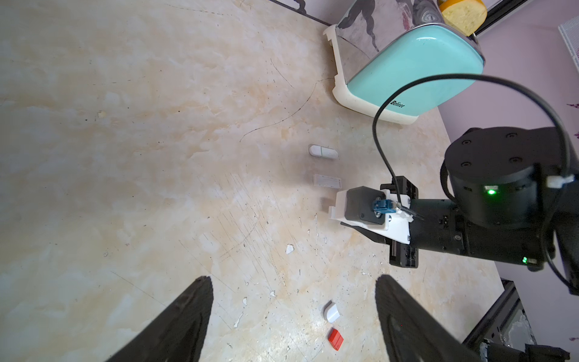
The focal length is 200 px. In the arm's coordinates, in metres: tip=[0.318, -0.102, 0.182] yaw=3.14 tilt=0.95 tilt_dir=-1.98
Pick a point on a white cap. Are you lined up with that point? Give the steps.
White cap: at (331, 312)
Going straight down, the gripper lands at: (221, 271)
Gap right in the image ~ 0.154 m
Gap up in the image ~ -0.053 m
Image right, in the arm's axes = (cos(yaw), sin(yaw)) = (cos(3.14), sin(3.14)) = (-1.000, 0.002)
Image up, in the arm's axes = (-sin(yaw), cos(yaw)) = (-0.002, -1.000)
Move = gap right * image right + gap up * image up = 0.154 * (-1.000, 0.002) + (-0.053) * (-0.002, -1.000) = (-0.154, 0.053) m
New position = tip + move = (0.318, -0.102) + (-0.154, 0.053) = (0.164, -0.049) m
Length of the move = sqrt((-0.154)**2 + 0.053**2) = 0.163 m
Lined up (within 0.02 m)? 0.163 >= 0.02, so no
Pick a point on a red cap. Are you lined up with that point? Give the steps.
Red cap: at (336, 339)
Going straight down, the gripper lands at: (221, 271)
Gap right in the image ~ 0.160 m
Gap up in the image ~ -0.084 m
Image right, in the arm's axes = (cos(yaw), sin(yaw)) = (cos(3.14), sin(3.14)) = (-1.000, 0.002)
Image up, in the arm's axes = (-sin(yaw), cos(yaw)) = (-0.002, -1.000)
Move = gap right * image right + gap up * image up = 0.160 * (-1.000, 0.002) + (-0.084) * (-0.002, -1.000) = (-0.160, 0.084) m
New position = tip + move = (0.318, -0.102) + (-0.160, 0.084) = (0.158, -0.018) m
Length of the move = sqrt((-0.160)**2 + 0.084**2) = 0.181 m
Lined up (within 0.02 m)? 0.181 >= 0.02, so no
